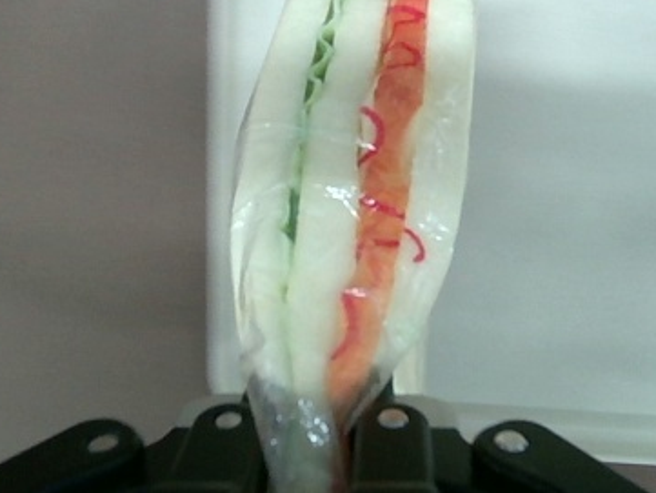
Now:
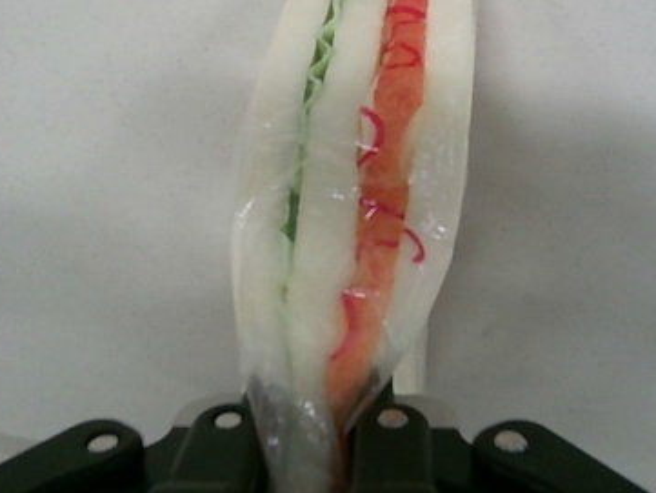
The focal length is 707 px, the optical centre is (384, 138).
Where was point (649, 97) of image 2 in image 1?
out of view
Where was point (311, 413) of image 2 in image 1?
moved
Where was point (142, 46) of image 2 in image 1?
[482, 100]
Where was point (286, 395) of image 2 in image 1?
moved
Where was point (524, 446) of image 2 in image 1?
on the gripper
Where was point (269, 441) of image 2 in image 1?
on the gripper
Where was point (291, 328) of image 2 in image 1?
moved
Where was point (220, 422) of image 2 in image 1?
on the gripper
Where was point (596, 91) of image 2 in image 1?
out of view
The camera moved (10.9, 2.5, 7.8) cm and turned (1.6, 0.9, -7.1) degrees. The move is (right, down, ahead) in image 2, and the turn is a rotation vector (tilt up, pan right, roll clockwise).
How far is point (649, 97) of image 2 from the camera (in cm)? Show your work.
Match in image 1: out of view, so can't triangulate
Depth by eye ≈ 20.7 cm
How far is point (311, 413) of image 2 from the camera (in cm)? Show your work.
Match in image 1: it moved, so can't triangulate
Depth by eye ≈ 11.5 cm
